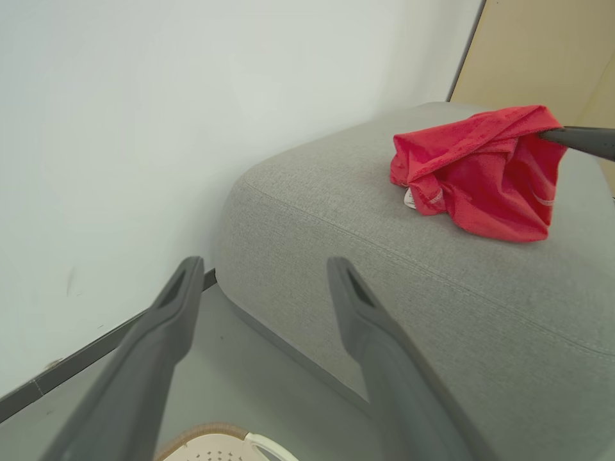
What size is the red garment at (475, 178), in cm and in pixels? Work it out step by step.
Real span ≈ 12.4 cm
Opposite edges: (470, 231), (483, 112)
Span in pixels = √((483 - 470)² + (231 - 112)²) = 120 px
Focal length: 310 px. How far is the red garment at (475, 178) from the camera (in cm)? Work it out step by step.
Depth = focal length · real span / span in pixels = 310 · 12.4 / 120 = 32.0 cm
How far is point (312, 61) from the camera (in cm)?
63.5
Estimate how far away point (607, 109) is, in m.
1.298
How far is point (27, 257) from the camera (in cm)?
38.4
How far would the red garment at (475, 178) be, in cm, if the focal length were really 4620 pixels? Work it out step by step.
Depth = focal length · real span / span in pixels = 4620 · 12.4 / 120 = 477.4 cm
